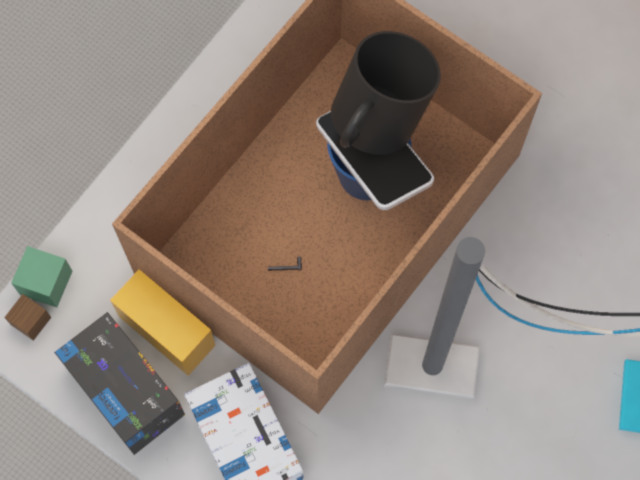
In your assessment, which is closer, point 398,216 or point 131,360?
point 131,360

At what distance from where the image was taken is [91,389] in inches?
54.65

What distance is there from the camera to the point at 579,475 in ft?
4.697

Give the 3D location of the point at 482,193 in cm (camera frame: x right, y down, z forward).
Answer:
(17.8, -5.1, 147.7)

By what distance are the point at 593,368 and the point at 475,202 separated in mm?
222

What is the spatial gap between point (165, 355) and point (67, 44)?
1299mm

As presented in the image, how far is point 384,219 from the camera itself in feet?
4.992

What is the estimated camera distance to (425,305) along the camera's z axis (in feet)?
4.896

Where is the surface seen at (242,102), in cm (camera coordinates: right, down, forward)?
(-8.3, -14.7, 143.4)

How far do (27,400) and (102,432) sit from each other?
3.244ft

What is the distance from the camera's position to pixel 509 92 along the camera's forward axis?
4.663 ft

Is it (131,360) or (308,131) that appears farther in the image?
(308,131)

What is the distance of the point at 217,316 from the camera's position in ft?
4.508

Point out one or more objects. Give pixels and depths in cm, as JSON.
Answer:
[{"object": "block", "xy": [42, 276], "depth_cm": 145.7}]

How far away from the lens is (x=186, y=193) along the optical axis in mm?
1464

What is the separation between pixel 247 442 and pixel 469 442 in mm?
244

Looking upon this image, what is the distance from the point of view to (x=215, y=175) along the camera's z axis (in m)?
1.512

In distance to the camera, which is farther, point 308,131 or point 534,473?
point 308,131
